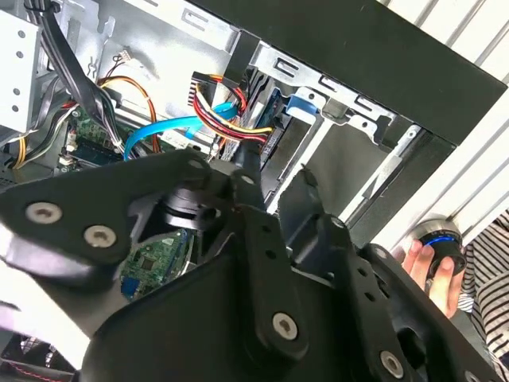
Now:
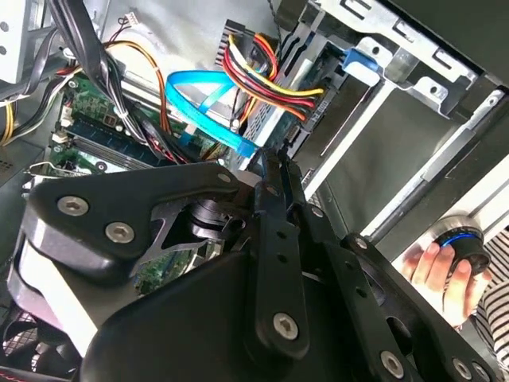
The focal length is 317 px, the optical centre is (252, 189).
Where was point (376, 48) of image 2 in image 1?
[311, 95]
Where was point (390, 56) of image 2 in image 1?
[323, 100]
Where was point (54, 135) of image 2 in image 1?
[61, 158]
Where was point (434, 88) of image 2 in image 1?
[365, 123]
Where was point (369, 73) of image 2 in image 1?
[308, 115]
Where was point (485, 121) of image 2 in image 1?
[408, 149]
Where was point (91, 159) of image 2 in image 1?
hidden
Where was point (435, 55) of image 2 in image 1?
[357, 100]
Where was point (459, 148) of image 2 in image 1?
[390, 171]
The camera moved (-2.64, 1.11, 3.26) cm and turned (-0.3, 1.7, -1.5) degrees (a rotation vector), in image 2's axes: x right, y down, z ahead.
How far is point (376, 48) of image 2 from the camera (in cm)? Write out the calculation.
Match in image 1: (311, 95)
Lens distortion: small
With the camera's turn undone = (311, 95) rotated by (0.3, -1.7, 1.5) degrees = (304, 95)
Disparity in x = 304 - 376 = -72 px
Pixels from centre = 304 - 252 = 52 px
Depth = (focal length × move right - pixels from centre × move ahead) / disparity = (317 × (-2.64) - 52 × 3.26) / (-72) = (-836.88 - 169.52) / (-72) = -1006.4 / (-72) = 14.0 cm
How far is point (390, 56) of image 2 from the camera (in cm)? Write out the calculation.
Match in image 1: (323, 100)
Lens distortion: small
With the camera's turn undone = (323, 100) rotated by (0.3, -1.7, 1.5) degrees = (316, 101)
Disparity in x = 316 - 390 = -74 px
Pixels from centre = 316 - 252 = 64 px
Depth = (focal length × move right - pixels from centre × move ahead) / disparity = (317 × (-2.64) - 64 × 3.26) / (-74) = (-836.88 - 208.64) / (-74) = -1045.52 / (-74) = 14.1 cm
